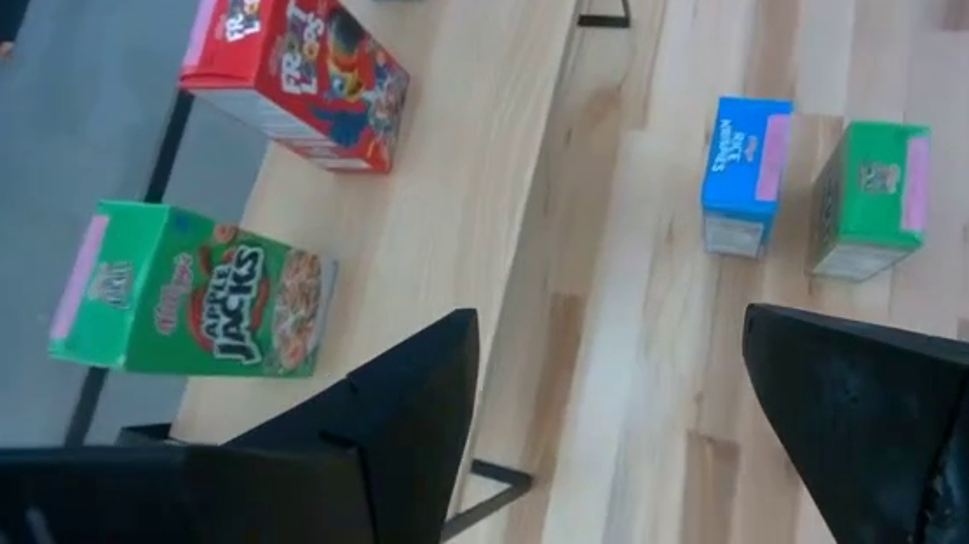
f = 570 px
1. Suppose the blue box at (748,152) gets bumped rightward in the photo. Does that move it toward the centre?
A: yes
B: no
B
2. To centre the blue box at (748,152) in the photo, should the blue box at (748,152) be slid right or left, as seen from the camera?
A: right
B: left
B
